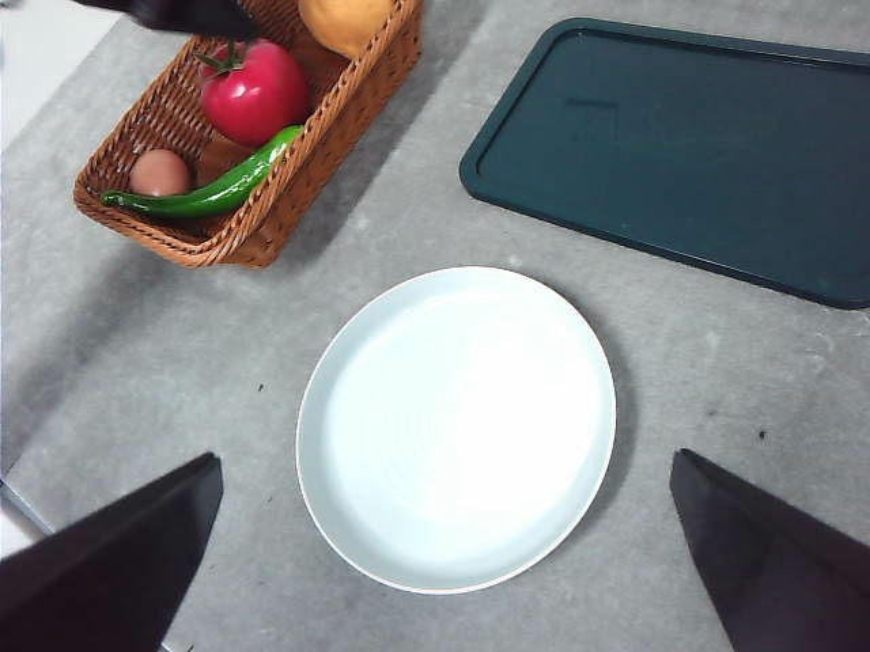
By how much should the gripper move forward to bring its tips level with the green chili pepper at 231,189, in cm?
36.2 cm from the fingertips.
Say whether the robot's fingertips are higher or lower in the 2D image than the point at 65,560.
In the 2D image, the robot's fingertips appear higher than the point at 65,560.
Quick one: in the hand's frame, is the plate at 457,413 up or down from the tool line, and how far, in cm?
The up/down move of the end effector in its own frame that lines it up with the plate at 457,413 is 10.3 cm down.
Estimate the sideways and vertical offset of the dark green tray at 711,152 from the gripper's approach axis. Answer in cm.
Shift 16.1 cm to the right and 3.4 cm up.
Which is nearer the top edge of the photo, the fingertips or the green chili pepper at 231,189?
The green chili pepper at 231,189 is closer to the top edge than the fingertips.
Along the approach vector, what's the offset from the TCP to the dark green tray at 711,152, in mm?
Still 282 mm.
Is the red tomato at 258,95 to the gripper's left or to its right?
Left, no doubt.
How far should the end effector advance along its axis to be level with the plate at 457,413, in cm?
20.5 cm more.
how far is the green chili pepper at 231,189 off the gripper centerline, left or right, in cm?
I'd say 16.0 cm to the left.
